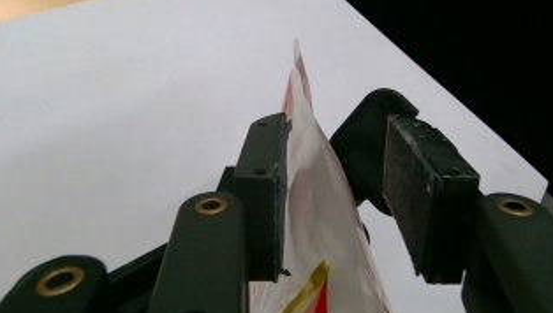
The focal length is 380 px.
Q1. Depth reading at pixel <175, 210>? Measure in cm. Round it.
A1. about 31 centimeters

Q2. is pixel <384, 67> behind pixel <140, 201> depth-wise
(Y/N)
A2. Y

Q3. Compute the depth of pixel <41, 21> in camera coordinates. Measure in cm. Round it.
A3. about 36 centimeters

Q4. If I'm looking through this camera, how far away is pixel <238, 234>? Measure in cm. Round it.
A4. about 7 centimeters

